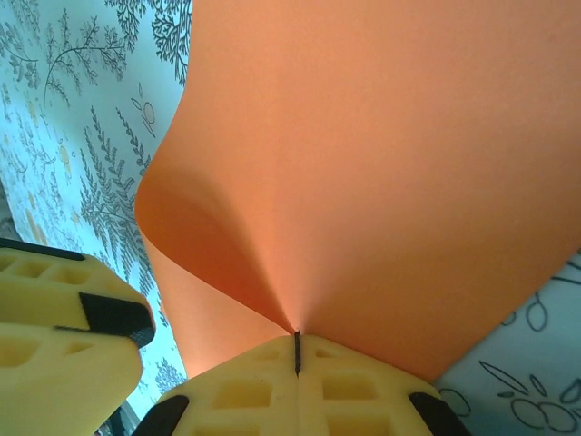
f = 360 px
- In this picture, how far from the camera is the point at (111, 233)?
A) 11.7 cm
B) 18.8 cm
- B
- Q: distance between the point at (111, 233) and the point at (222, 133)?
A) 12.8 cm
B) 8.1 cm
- A
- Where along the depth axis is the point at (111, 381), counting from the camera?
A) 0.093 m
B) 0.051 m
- A
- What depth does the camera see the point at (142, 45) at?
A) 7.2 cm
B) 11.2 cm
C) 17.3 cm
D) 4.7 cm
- B
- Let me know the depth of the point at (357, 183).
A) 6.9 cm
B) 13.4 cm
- A
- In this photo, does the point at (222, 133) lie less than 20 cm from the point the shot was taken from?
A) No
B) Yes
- B
